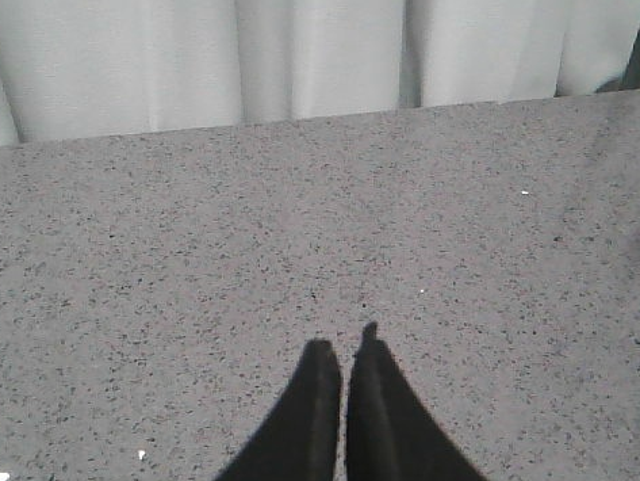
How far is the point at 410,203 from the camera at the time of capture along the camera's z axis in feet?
1.505

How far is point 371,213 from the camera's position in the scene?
17.66 inches

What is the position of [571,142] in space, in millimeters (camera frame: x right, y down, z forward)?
(204, -79, 531)

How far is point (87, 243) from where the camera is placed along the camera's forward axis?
409mm

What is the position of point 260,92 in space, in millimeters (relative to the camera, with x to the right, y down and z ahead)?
(-48, -118, 530)

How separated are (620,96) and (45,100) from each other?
486mm

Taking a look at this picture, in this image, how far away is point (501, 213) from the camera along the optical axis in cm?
45.7

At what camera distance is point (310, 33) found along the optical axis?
490 mm

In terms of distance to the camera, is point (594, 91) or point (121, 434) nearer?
point (121, 434)

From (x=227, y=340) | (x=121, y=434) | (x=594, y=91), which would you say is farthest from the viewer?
(x=594, y=91)

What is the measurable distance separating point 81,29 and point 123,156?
9.0 centimetres

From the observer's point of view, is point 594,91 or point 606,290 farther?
point 594,91

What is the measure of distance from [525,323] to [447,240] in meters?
0.077

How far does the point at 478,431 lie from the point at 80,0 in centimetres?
36.6

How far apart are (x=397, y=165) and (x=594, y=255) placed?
0.151m

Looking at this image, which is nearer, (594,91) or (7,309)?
(7,309)

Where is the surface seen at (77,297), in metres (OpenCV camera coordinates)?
(-0.133, 0.031, 0.377)

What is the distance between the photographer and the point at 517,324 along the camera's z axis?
380mm

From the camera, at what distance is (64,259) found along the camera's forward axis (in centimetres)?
39.9

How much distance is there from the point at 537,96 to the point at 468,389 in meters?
0.338

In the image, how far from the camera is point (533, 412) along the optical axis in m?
0.337

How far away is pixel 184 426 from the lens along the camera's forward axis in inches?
12.68

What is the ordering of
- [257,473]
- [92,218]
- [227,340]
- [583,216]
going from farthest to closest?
1. [583,216]
2. [92,218]
3. [227,340]
4. [257,473]
